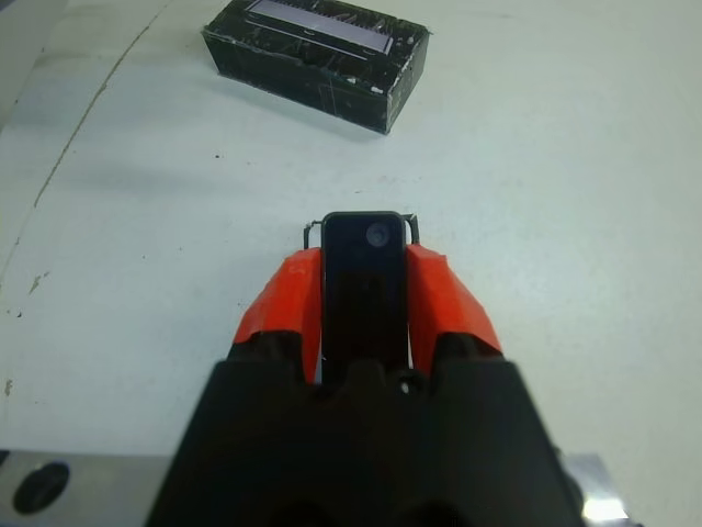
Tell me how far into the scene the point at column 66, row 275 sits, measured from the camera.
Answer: about 15 cm
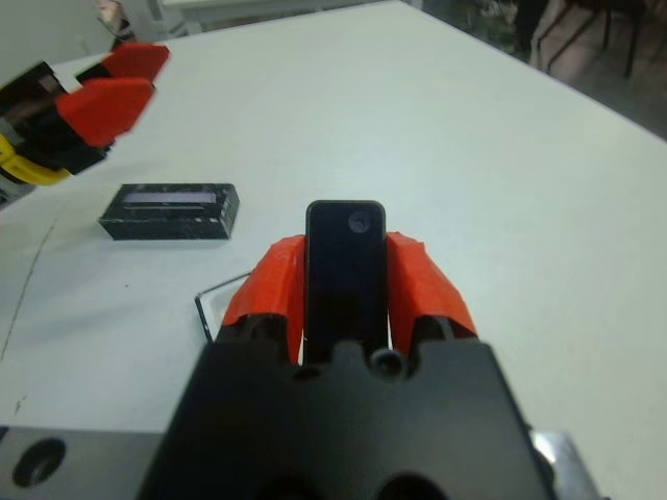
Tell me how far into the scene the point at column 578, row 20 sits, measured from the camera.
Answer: about 242 cm
